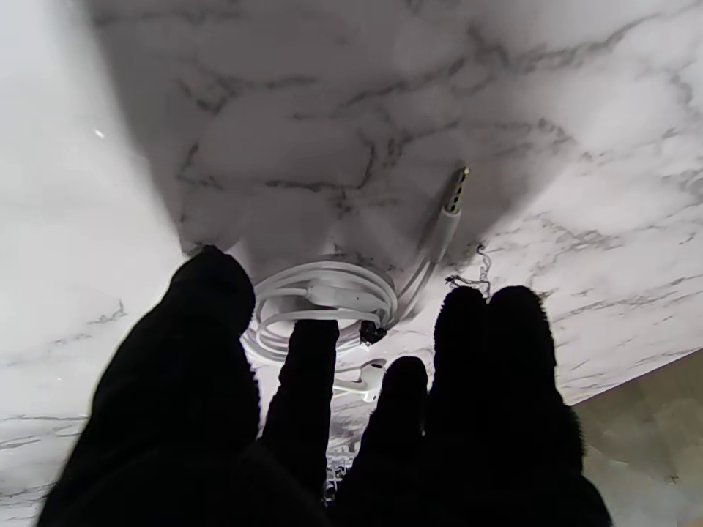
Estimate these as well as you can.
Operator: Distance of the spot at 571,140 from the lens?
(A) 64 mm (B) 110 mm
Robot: B
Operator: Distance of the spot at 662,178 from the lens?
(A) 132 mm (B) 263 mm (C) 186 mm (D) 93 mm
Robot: A
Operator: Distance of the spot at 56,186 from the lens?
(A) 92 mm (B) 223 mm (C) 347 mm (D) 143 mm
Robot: A
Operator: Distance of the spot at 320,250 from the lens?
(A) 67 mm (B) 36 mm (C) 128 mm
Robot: C
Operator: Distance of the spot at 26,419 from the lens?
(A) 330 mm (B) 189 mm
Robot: B
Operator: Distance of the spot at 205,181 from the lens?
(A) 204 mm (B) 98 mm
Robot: B
